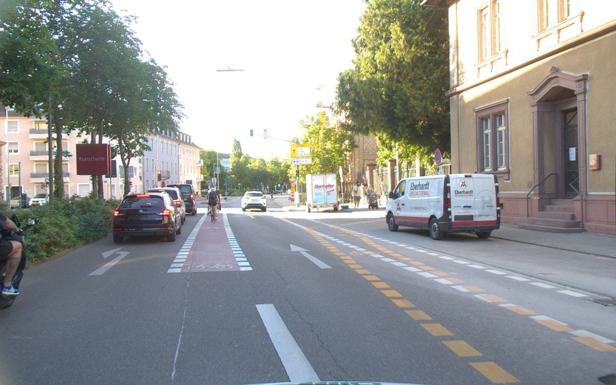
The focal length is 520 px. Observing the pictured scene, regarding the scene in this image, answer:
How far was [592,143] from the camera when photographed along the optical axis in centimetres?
1579

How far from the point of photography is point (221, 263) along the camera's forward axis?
36.9ft

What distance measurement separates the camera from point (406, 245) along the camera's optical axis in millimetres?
14754

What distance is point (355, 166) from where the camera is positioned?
4695cm

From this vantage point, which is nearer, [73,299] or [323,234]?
[73,299]

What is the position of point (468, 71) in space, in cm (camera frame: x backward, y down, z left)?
(-2352, -510, -704)

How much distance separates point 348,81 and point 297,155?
17.9 meters

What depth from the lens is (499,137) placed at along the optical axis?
70.3 feet

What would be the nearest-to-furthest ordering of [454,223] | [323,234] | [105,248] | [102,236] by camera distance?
[105,248] → [454,223] → [102,236] → [323,234]

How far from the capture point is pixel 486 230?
52.9 feet

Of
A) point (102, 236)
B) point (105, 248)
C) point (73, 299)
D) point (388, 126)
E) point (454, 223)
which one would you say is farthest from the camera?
point (388, 126)

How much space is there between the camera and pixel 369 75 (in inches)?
1018

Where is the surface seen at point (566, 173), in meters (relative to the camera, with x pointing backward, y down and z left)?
(-18.26, -0.55, -8.92)

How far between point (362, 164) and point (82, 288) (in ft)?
130

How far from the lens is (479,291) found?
807 cm

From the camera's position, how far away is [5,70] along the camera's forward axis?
1348 cm

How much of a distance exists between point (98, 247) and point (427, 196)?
9997mm

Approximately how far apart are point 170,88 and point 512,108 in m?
16.9

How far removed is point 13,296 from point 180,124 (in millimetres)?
20902

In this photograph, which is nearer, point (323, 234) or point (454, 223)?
point (454, 223)

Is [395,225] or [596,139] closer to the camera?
[596,139]

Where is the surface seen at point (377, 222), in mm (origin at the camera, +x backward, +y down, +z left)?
(-23844, 1464, -2964)

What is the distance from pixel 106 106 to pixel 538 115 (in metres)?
19.8
